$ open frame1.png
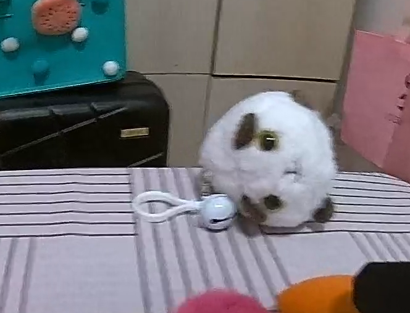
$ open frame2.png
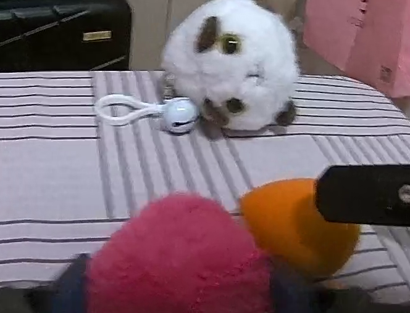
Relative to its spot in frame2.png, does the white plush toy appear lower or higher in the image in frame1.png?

lower

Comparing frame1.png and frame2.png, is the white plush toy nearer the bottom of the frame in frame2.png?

no

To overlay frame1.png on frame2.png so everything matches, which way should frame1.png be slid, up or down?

up

